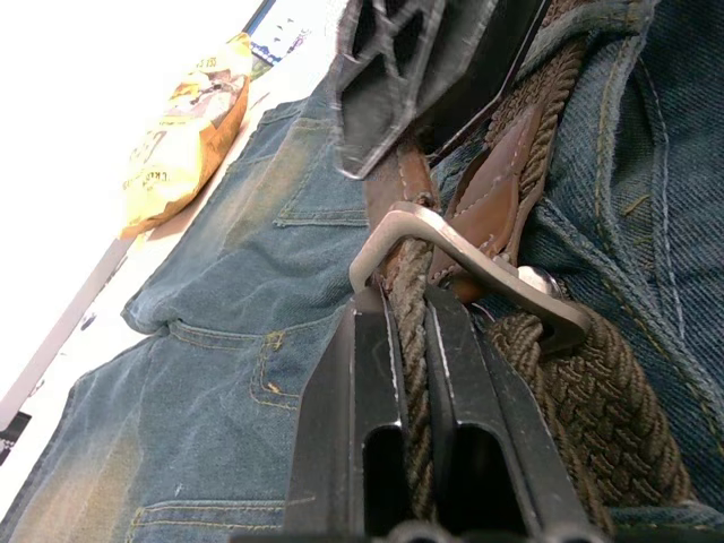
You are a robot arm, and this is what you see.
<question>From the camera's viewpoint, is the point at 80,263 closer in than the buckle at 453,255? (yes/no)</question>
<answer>no</answer>
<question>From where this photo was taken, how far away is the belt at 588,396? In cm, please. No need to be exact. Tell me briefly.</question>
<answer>The camera is 8 cm from the belt at 588,396.</answer>
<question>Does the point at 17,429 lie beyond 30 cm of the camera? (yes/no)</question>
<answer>yes</answer>
